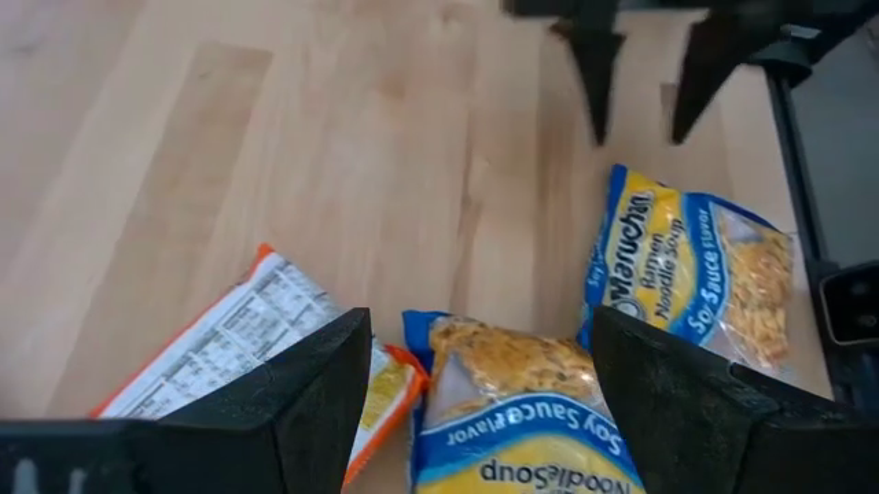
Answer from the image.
| gripper-frame in-plane gripper move to the blue-and-yellow packet near column 522, row 410 (cm; count right and up as positive) | 2.3, -7.2 |
| the orange packet near column 261, row 342 approach depth from the jaw tips (cm) | 7.8 |
| Vertical fingertip aim correction toward the orange packet near column 261, row 342 (wrist cam) | down |
| lens-to-blue-and-yellow packet near column 522, row 410 distance (cm) | 18.8 |
| sideways offset of the orange packet near column 261, row 342 from fingertips (cm; count right as positive) | -9.2 |
